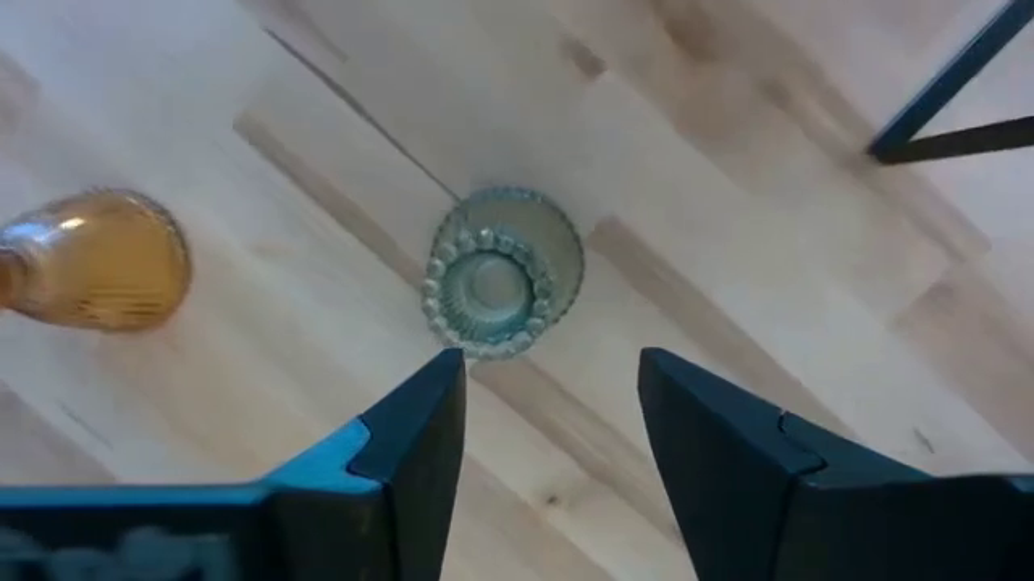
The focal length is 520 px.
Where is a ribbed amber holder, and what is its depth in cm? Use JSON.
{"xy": [94, 259], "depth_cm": 21.0}
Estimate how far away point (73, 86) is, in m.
0.234
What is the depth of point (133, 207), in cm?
23.0
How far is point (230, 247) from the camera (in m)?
0.242
